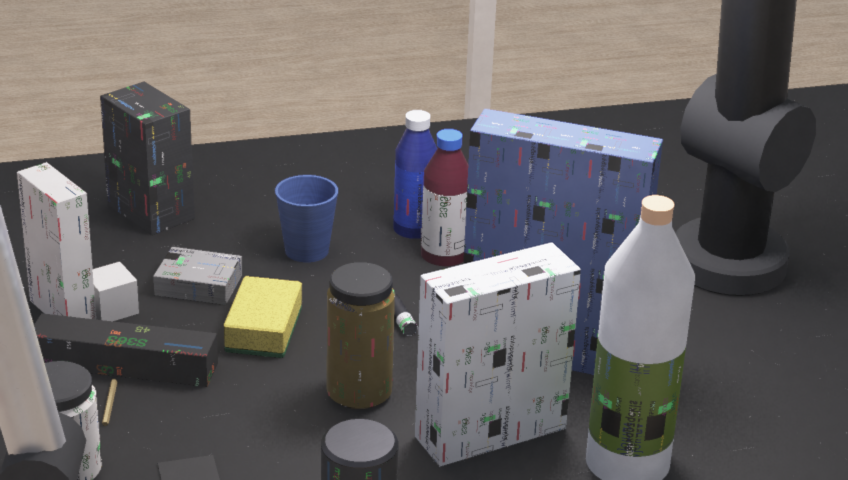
deeper object, the spot at (67,137) vs the spot at (750,18) = The spot at (67,137).
the spot at (100,277) depth estimate = 1.99 meters.
the spot at (334,469) distance from viewpoint = 1.62 meters.
